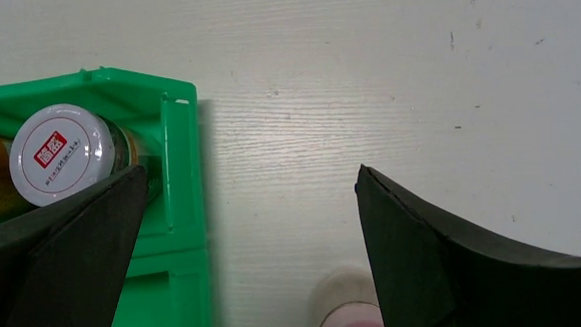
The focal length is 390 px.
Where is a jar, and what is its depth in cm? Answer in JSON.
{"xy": [65, 148], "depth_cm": 22.4}
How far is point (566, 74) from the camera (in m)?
0.288
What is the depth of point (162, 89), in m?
0.275
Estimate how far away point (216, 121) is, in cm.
31.8
